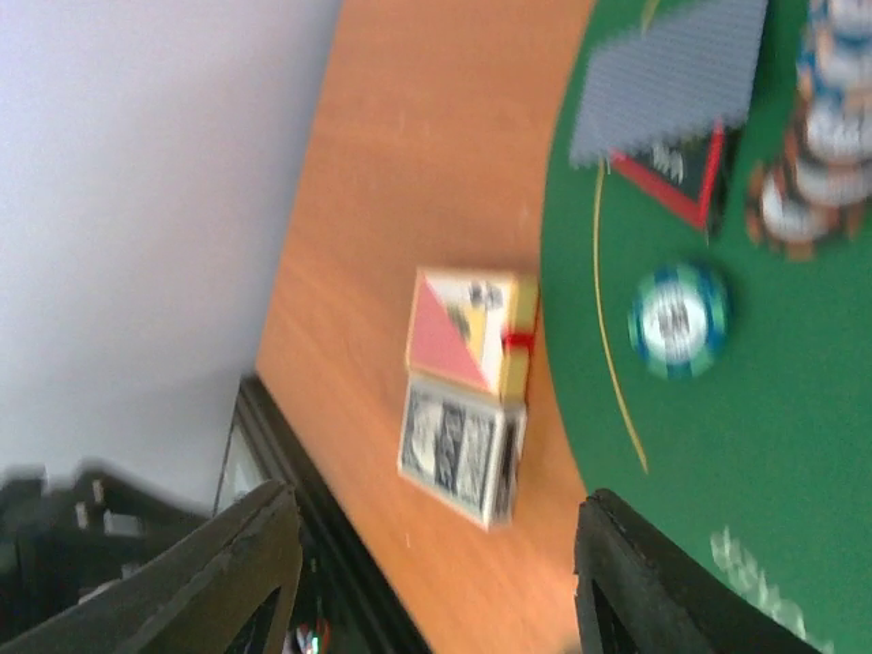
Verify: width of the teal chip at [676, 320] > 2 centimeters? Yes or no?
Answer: Yes.
